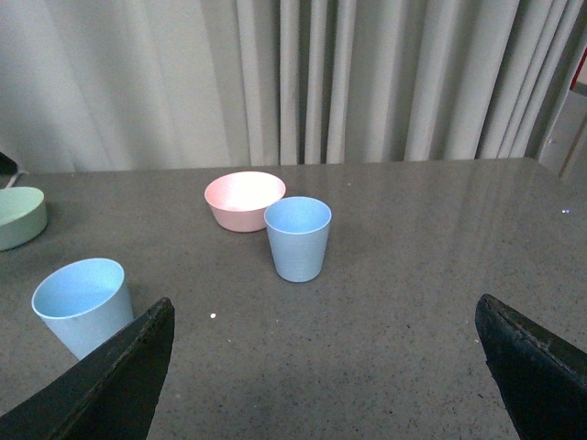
[INFO] sensor-to-surface at [194, 175] distance: 69.1 centimeters
[INFO] the surface at [40, 50] camera range: 60.0 centimeters
[INFO] estimated 3D distance, the surface at [311, 368] to the surface at [58, 198]: 54.2 centimeters
[INFO] the surface at [311, 368] depth: 33.9 centimeters
